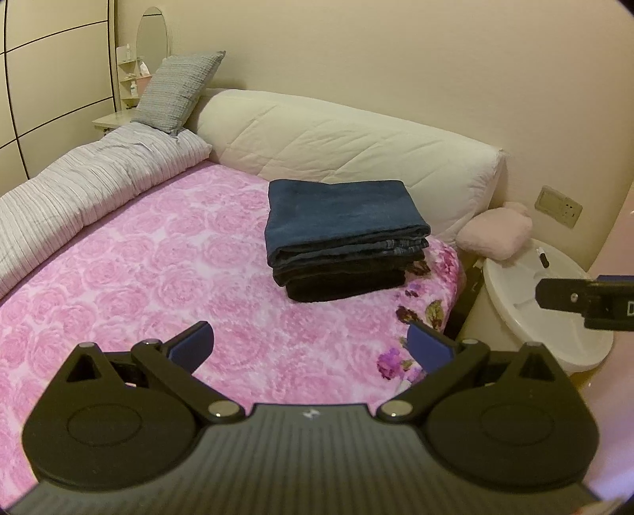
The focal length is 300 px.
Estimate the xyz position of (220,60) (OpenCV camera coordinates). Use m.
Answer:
(-0.441, -0.898, 1.094)

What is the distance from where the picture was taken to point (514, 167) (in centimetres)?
80.8

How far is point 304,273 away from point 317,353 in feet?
0.56

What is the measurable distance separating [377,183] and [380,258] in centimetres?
24.4

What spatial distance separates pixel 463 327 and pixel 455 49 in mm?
967

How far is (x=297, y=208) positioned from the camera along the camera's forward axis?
2.259 feet

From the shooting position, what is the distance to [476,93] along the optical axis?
29.83 inches

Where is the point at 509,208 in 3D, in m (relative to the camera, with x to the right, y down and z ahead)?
(0.662, -0.157, 0.837)

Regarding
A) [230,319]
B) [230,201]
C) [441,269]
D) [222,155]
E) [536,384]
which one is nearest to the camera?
[536,384]

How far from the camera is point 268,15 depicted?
0.97 meters

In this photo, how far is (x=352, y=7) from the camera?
2.607ft

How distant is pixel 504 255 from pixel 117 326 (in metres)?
1.01

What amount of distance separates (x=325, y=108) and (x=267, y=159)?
0.965 feet

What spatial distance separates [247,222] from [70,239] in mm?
600

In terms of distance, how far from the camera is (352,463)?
0.150 ft

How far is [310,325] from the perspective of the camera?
1.886ft

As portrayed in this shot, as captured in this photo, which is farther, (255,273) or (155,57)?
(155,57)

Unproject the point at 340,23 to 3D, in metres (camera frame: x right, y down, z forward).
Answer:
(0.097, -0.876, 0.860)

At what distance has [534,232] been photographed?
0.87 meters

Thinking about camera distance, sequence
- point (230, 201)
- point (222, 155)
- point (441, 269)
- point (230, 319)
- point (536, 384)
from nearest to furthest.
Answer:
1. point (536, 384)
2. point (230, 319)
3. point (441, 269)
4. point (230, 201)
5. point (222, 155)

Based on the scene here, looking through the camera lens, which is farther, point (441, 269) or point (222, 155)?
point (222, 155)

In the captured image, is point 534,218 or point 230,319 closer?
point 230,319

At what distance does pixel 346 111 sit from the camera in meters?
0.92
